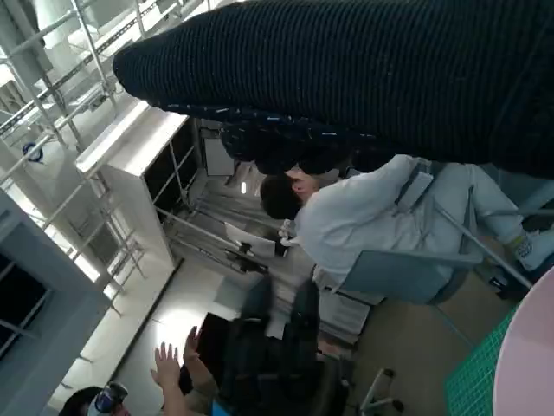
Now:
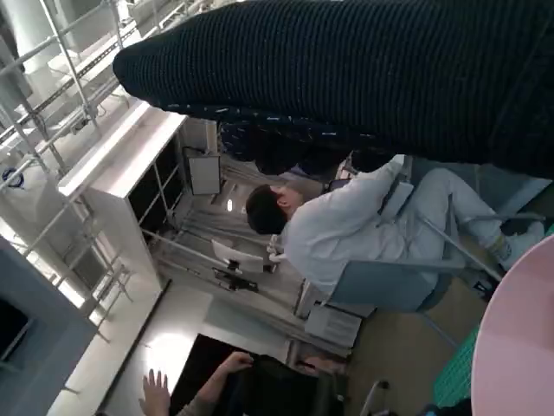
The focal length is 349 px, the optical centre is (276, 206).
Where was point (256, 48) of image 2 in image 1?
moved
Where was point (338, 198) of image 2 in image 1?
[354, 185]
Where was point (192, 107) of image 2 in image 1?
on the gripper
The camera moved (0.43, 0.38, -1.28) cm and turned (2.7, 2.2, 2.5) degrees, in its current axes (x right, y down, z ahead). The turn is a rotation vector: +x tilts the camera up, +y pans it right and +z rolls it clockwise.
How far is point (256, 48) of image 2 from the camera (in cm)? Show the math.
Same point in image 1: it moved, so can't triangulate
Depth by eye ~ 7.9 cm
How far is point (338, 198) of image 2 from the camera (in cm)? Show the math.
Same point in image 1: (354, 185)
Lens distortion: small
Corrected for the turn = (354, 185) rotated by (-2.7, -2.2, -2.5) degrees = (339, 199)
Parallax in x = 339 - 338 = 1 px, too small to triangulate
Depth by eye ~ 109.6 cm
